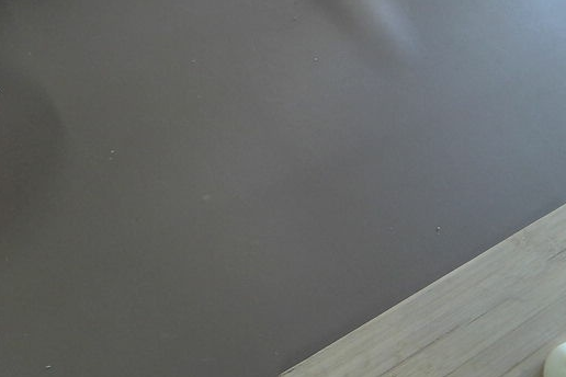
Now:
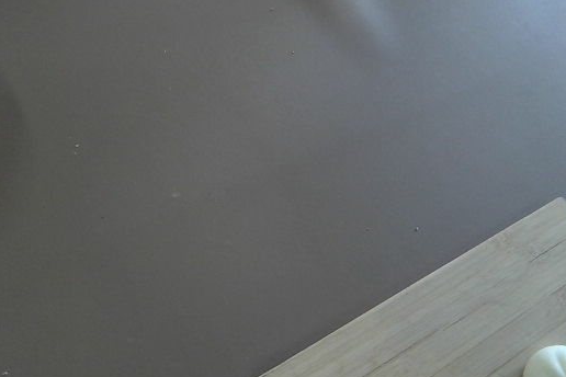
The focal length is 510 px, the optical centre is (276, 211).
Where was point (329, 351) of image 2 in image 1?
[355, 345]
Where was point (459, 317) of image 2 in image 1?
[480, 313]
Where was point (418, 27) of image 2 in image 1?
[436, 33]
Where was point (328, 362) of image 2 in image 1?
[354, 356]
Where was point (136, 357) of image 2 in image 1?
[171, 351]
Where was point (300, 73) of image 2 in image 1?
[322, 80]
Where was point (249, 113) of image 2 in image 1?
[274, 119]
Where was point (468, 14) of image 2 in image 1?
[485, 19]
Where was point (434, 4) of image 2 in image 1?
[452, 10]
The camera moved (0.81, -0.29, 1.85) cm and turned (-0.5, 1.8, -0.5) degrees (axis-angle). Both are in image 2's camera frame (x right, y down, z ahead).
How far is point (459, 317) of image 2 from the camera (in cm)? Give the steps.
In image 1: (480, 313)
Lens distortion: small
With the camera's turn undone = (480, 313) rotated by (0.5, -1.8, 0.5) degrees = (460, 309)
Disparity in y = 309 - 317 = -8 px, too small to triangulate
Estimated depth ≈ 40.2 cm
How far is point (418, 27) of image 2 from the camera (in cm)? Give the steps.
In image 1: (436, 33)
Lens distortion: small
With the camera's turn undone = (436, 33) rotated by (0.5, -1.8, 0.5) degrees = (421, 31)
Disparity in y = 31 - 27 = 4 px, too small to triangulate
Estimated depth ≈ 55.0 cm
